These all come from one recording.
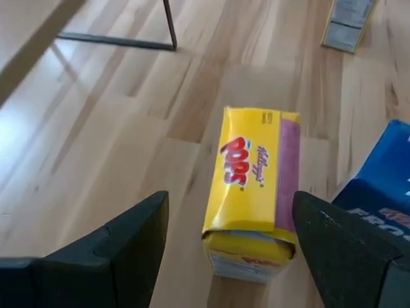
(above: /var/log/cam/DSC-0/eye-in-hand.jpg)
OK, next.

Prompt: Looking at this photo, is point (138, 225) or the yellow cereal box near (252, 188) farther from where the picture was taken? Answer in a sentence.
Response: Between point (138, 225) and the yellow cereal box near (252, 188), the greater distance from the camera belongs to the yellow cereal box near (252, 188).

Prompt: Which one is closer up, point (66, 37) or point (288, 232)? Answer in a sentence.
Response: Depth-wise, of point (66, 37) and point (288, 232), the nearer is point (288, 232).

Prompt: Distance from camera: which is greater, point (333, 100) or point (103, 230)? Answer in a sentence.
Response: From the camera's viewpoint, the farther of point (333, 100) and point (103, 230) is point (333, 100).

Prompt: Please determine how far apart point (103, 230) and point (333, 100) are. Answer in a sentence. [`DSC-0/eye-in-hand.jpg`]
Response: The straight-line distance between point (103, 230) and point (333, 100) is 28.7 cm.

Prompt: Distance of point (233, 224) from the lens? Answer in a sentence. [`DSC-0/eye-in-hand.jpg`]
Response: The distance between the camera and point (233, 224) comes out to 11.2 cm.

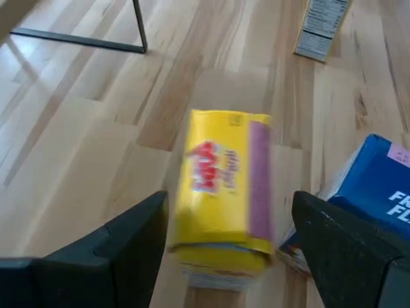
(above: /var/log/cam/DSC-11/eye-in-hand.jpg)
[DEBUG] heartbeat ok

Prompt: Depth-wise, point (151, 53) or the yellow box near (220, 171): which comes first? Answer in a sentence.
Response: Out of point (151, 53) and the yellow box near (220, 171), closest to the camera is the yellow box near (220, 171).

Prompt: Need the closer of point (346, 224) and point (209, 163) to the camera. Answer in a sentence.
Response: Looking at point (346, 224) and point (209, 163), what sits nearer the lens is point (346, 224).

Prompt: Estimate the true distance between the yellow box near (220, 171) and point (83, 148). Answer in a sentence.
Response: The straight-line distance between the yellow box near (220, 171) and point (83, 148) is 19.9 cm.

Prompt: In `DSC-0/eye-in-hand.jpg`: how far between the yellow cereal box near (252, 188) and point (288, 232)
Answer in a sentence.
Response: The distance separating the yellow cereal box near (252, 188) and point (288, 232) is roughly 2.3 cm.

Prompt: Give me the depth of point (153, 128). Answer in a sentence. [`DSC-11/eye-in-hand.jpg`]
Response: The distance between the camera and point (153, 128) comes out to 28.2 cm.

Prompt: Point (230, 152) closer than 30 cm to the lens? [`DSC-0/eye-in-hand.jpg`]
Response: yes

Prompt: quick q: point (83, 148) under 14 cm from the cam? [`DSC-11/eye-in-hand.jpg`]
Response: no

